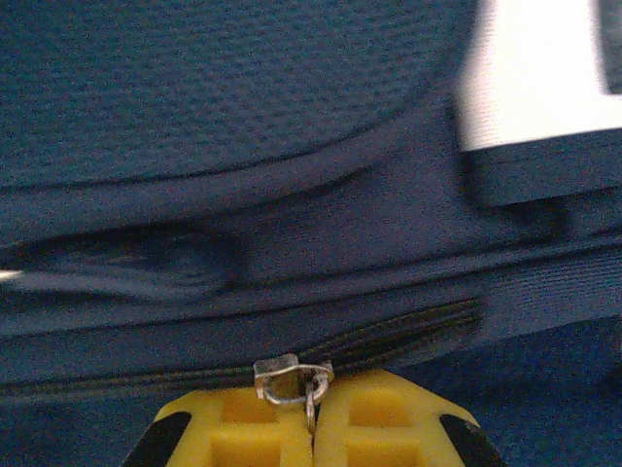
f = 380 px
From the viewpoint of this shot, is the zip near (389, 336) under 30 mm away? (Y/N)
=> N
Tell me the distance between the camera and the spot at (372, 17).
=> ~63 mm
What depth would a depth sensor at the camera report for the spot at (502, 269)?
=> ~74 mm
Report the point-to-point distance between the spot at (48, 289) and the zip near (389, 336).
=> ~62 mm
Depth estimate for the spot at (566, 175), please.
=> ~69 mm
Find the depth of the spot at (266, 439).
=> ~59 mm
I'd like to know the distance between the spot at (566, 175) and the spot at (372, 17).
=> ~45 mm
